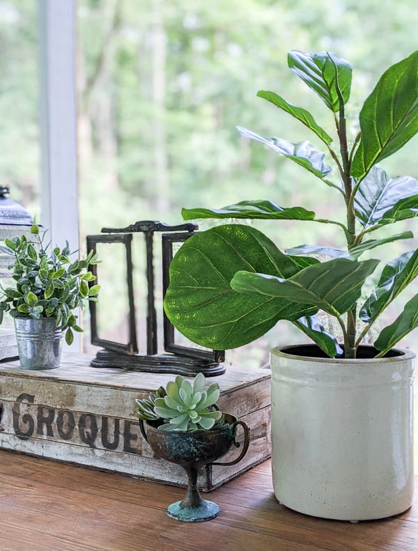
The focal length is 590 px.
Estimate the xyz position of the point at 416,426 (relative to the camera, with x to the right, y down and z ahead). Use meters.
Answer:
(0.45, 0.33, 1.29)

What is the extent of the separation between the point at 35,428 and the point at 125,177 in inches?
155

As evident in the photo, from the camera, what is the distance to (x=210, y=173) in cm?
460

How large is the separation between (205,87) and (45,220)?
340 cm

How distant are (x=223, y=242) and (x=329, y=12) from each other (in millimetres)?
3665

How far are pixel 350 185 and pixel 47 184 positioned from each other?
0.92 m

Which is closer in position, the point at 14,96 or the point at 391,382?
the point at 391,382

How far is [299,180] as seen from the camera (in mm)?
4078

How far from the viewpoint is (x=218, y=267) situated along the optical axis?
2.80 ft

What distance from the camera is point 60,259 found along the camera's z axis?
3.82ft

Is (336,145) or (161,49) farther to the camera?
(161,49)

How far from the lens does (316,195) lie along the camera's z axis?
4012 mm

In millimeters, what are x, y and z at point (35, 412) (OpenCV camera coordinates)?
(-324, 255, 1104)

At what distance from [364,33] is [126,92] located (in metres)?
2.01

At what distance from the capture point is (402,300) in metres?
2.21

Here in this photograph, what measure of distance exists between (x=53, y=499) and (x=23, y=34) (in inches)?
168

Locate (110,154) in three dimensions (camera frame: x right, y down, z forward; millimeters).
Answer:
(-822, -1006, 4922)

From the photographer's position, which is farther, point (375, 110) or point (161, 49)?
point (161, 49)

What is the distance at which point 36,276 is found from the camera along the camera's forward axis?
114 cm

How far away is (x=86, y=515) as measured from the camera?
86cm

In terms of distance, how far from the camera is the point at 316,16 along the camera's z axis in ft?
13.4

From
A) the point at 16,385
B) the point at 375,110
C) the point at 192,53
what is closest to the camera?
the point at 375,110

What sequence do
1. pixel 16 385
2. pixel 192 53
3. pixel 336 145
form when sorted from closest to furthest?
pixel 16 385
pixel 336 145
pixel 192 53
